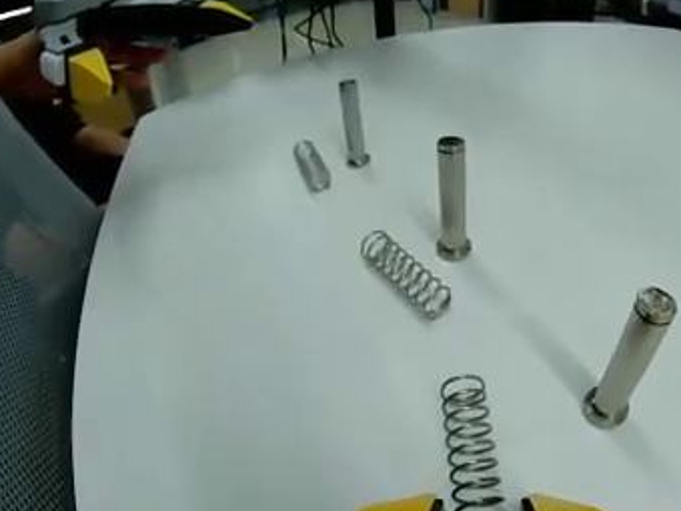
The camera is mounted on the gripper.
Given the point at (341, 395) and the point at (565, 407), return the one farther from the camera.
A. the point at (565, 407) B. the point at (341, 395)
B
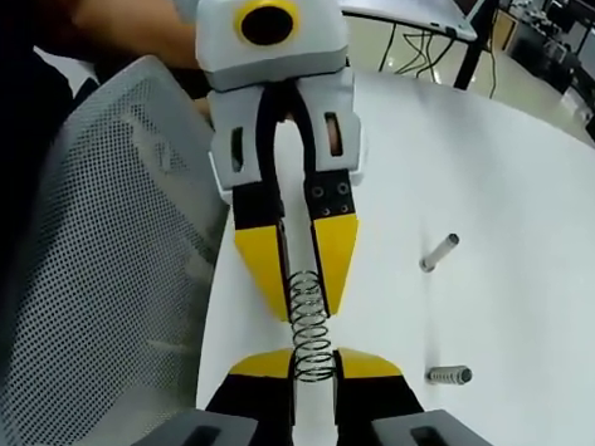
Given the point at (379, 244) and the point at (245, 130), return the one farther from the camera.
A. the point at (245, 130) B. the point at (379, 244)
B
